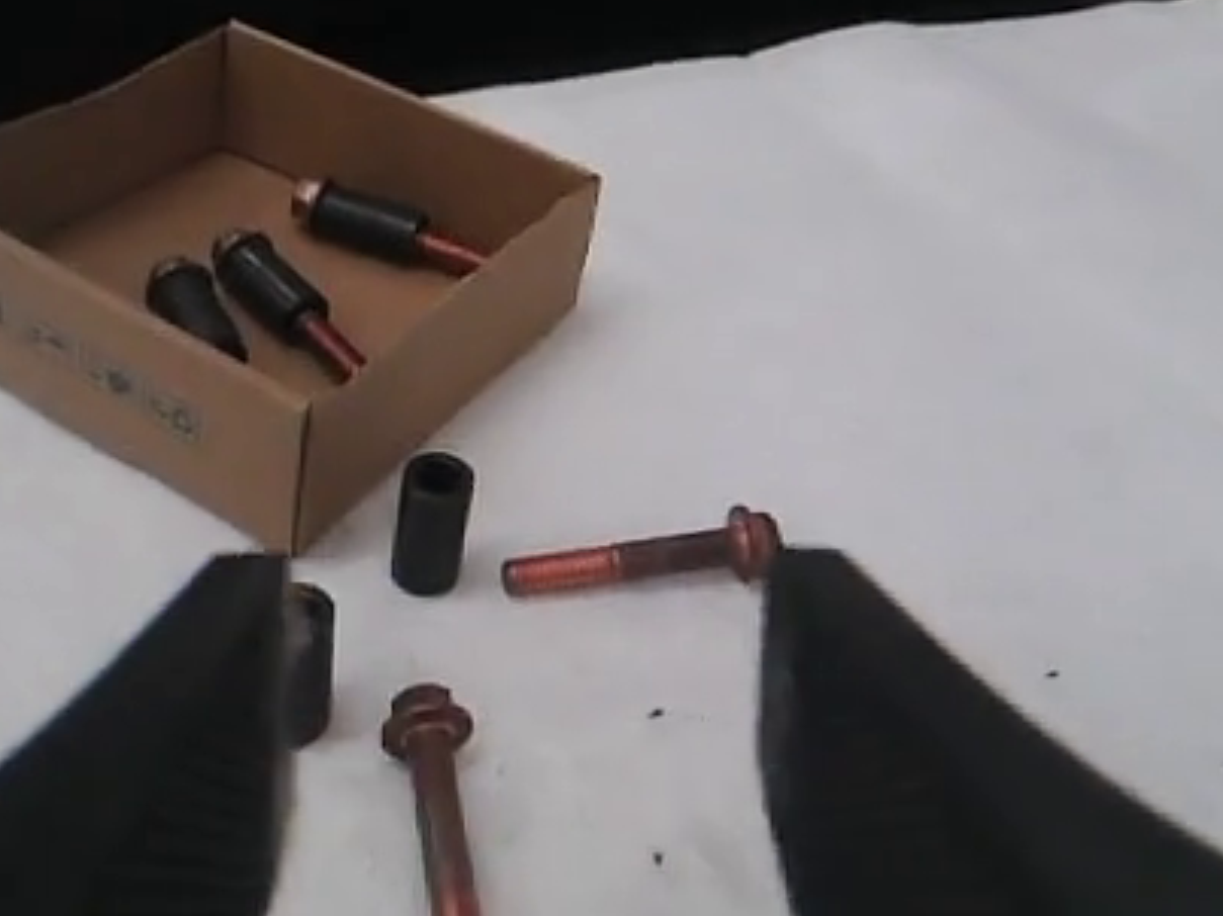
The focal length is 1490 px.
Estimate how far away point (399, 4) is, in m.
0.62
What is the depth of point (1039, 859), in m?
0.07
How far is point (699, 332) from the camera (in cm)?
48.4
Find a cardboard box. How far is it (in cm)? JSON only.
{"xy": [83, 350], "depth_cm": 38.5}
